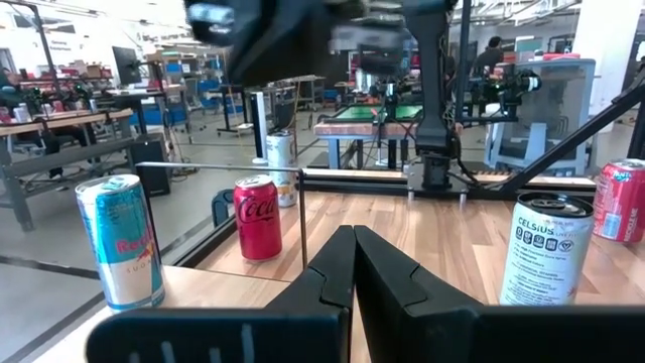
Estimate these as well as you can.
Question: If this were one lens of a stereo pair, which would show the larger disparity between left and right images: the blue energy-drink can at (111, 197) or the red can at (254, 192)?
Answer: the blue energy-drink can

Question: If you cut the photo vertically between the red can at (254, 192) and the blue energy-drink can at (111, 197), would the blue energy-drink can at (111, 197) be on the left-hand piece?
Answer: yes

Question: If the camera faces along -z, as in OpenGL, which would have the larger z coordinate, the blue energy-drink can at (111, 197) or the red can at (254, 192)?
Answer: the blue energy-drink can

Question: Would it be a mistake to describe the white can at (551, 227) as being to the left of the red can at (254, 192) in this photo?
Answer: yes

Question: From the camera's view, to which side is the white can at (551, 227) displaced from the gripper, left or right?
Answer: right

